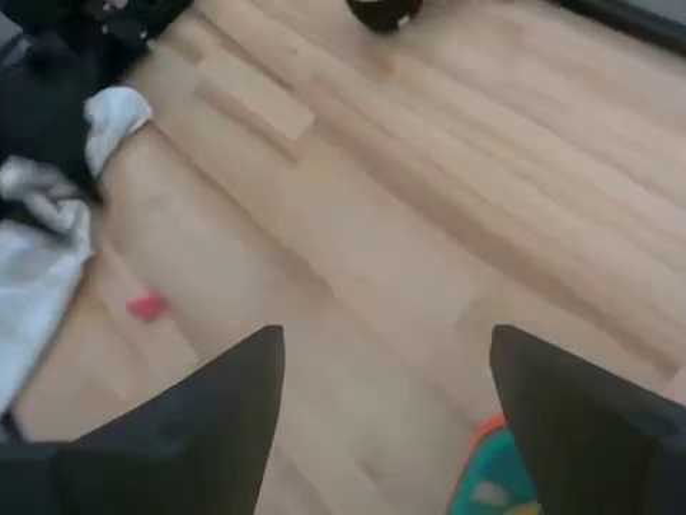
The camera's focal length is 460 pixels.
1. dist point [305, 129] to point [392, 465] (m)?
~0.362 m.
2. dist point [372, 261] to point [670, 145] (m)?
~0.290 m.
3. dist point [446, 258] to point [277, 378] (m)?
~0.351 m.
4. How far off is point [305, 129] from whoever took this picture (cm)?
~53.0 cm.
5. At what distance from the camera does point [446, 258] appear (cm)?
~43.1 cm.
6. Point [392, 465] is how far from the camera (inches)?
~15.1 in.
